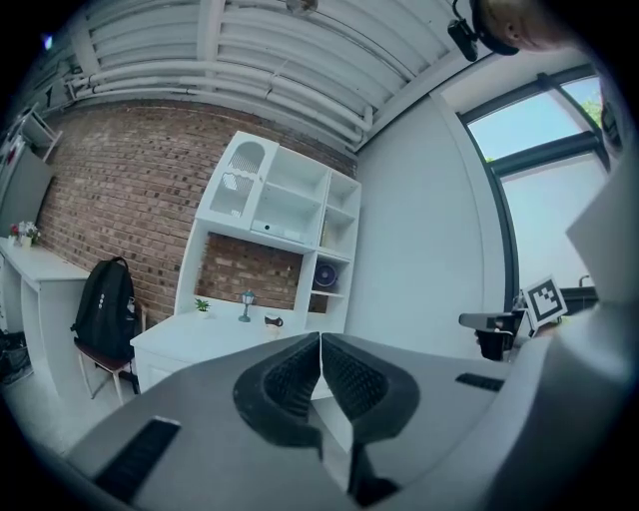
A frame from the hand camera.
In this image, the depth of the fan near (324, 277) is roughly 1019 millimetres.
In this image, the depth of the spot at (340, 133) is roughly 1287 millimetres.
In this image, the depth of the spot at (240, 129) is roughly 1106 millimetres.
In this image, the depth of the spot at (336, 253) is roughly 1018 millimetres.
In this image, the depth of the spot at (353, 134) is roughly 1291 millimetres.
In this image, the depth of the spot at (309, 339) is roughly 99 millimetres.
